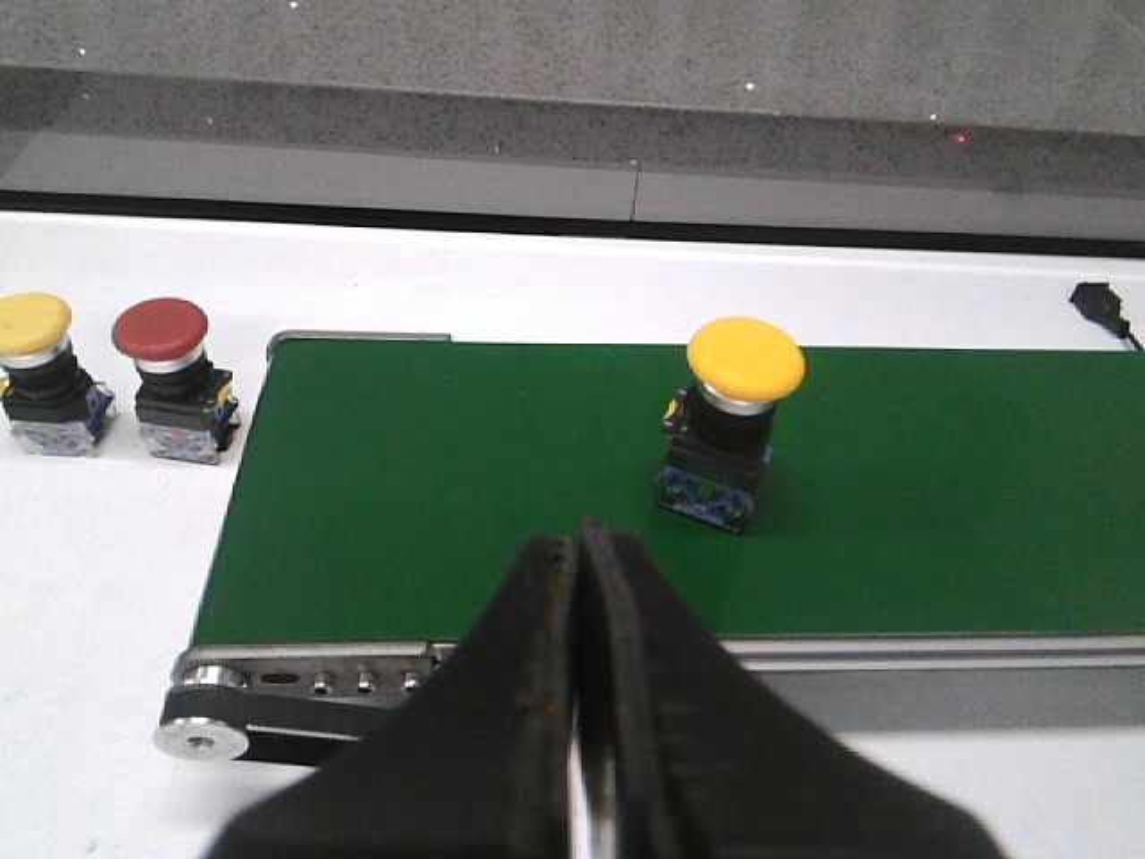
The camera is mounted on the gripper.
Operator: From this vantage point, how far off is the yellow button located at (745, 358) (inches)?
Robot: 11.5 inches
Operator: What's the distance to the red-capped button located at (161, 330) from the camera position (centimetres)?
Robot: 38.0 centimetres
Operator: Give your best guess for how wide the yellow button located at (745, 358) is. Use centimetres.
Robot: 3.8 centimetres
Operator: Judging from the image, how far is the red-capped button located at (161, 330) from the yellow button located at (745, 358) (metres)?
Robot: 0.251 metres
